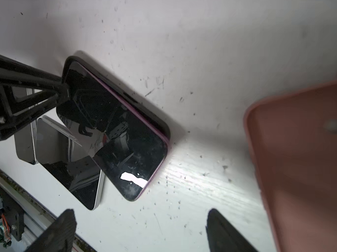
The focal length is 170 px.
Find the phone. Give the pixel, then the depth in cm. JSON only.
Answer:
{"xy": [118, 135], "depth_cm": 16.2}

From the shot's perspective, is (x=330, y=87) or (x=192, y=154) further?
(x=192, y=154)

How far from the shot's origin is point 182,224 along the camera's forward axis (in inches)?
6.24

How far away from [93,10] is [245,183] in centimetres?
20.6

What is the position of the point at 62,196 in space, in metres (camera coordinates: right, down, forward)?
(-0.162, 0.102, 0.232)

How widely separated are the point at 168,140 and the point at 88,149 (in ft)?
0.324

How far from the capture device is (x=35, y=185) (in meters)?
0.263

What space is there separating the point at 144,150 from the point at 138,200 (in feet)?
0.190

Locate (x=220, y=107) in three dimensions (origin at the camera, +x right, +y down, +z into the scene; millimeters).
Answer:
(38, -13, 132)

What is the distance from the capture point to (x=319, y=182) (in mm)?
117

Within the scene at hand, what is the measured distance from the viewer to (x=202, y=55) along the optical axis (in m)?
0.131

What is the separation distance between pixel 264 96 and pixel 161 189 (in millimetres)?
111

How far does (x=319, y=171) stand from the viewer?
0.116m

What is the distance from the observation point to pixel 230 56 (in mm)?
124

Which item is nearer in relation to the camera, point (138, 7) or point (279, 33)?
point (279, 33)

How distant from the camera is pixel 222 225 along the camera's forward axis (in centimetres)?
8.4

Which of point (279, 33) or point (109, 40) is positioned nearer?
point (279, 33)

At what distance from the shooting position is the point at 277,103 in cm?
11.6
